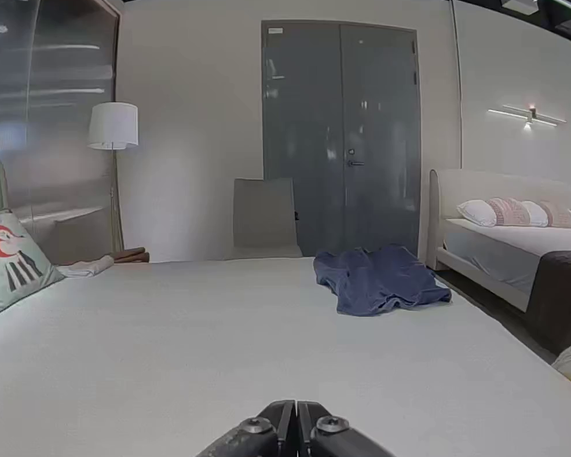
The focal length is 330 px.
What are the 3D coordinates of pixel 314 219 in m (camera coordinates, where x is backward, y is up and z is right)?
(-2.927, 0.085, 0.254)

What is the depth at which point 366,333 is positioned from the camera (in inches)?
25.46

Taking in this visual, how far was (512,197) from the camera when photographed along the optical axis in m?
2.643

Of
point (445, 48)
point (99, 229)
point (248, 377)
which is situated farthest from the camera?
point (445, 48)

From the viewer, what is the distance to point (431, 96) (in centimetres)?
277.9

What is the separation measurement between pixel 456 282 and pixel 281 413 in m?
2.737

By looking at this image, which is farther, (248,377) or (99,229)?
(99,229)

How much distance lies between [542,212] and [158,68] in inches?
144.77

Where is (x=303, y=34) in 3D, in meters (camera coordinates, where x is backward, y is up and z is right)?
(-2.686, 1.771, 0.142)

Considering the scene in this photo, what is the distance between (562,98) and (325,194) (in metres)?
3.083

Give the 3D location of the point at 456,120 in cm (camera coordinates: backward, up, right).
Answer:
(-280.8, 108.6, 161.5)

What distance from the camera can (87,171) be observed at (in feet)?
7.555

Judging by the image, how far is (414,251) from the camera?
9.879ft

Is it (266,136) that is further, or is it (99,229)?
(266,136)

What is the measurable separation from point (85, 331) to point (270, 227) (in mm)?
1354

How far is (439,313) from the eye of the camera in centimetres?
72.5

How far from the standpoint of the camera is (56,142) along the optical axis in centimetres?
190.2

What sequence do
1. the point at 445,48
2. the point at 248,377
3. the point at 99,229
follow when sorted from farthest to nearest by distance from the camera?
the point at 445,48, the point at 99,229, the point at 248,377

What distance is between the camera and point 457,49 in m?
2.685

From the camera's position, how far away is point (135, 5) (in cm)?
258.8

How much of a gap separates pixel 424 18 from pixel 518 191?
1924 millimetres

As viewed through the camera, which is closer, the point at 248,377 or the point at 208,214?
the point at 248,377

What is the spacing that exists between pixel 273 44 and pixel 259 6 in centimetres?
43.4
